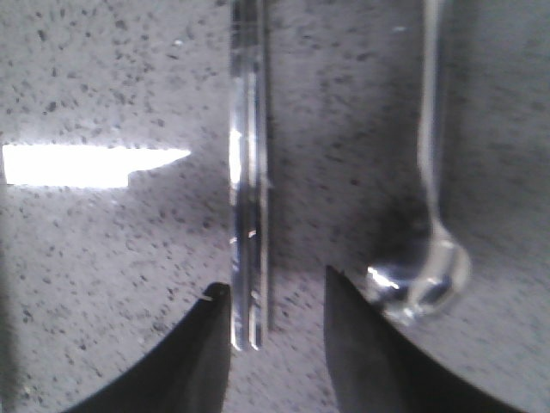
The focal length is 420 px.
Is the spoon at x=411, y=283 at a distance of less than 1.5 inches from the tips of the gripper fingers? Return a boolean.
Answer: false
